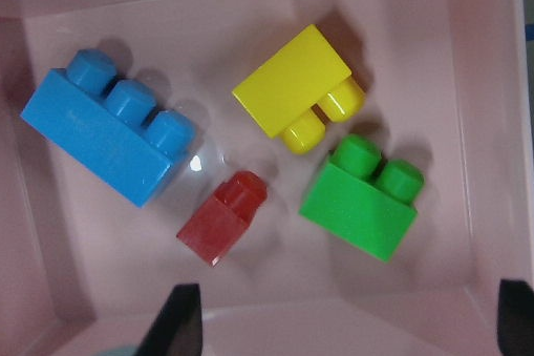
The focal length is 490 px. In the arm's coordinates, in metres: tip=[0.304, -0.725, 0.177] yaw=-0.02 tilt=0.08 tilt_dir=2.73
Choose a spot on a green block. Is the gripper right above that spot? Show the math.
Green block: pixel (363, 206)
Where the gripper would land: (347, 195)
Error right in the picture ≈ 0.010 m
Error up in the picture ≈ -0.007 m
Picture right, in the arm's axes = (cos(yaw), sin(yaw)) = (cos(-0.02), sin(-0.02)) = (1.000, -0.020)
Picture up, in the arm's axes = (-sin(yaw), cos(yaw)) = (0.020, 1.000)
Move = error right × picture right + error up × picture up = 0.010 × (1.000, -0.020) + (-0.007) × (0.020, 1.000) = (0.010, -0.007) m
Target = tip + move = (0.304, -0.725) + (0.010, -0.007) = (0.314, -0.732) m
Distance to move = √(0.010² + (-0.007)²) = 0.012 m
Lined up (within 0.02 m)? 0.012 < 0.02, so yes
